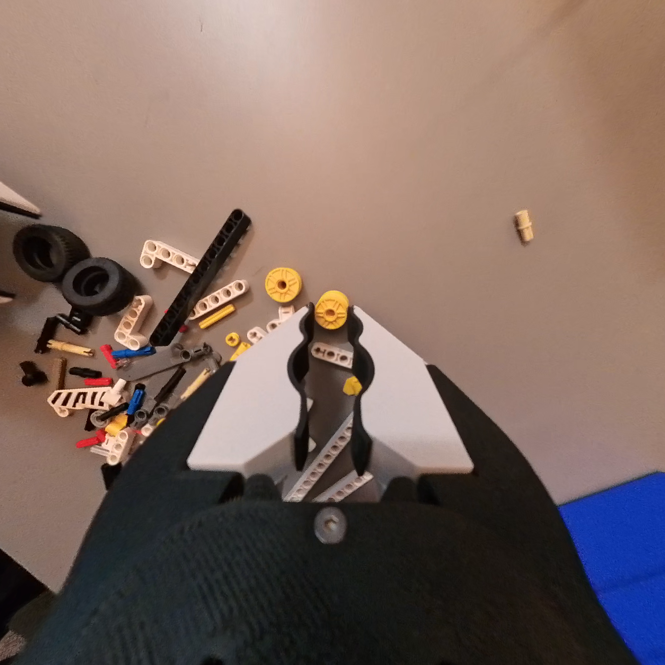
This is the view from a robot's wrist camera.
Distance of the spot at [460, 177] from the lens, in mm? 145
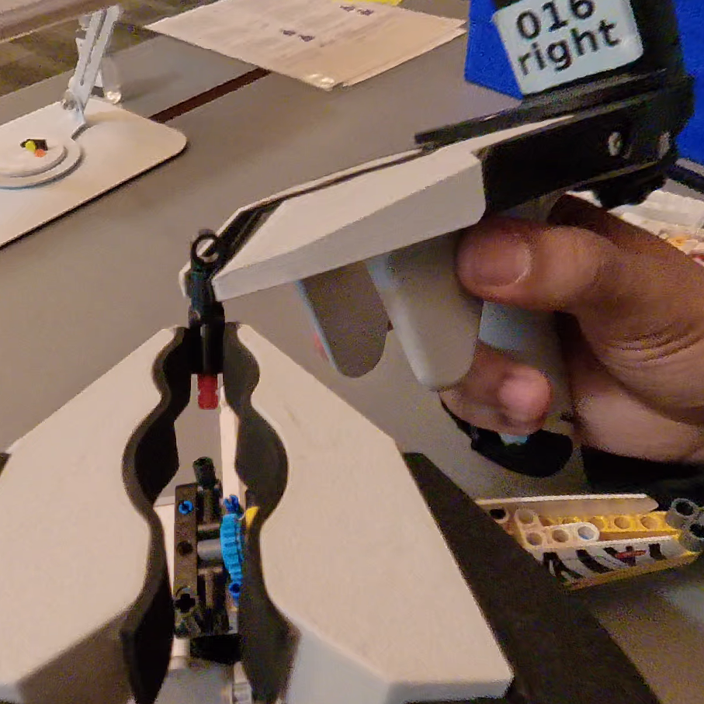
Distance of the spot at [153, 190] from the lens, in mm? 459
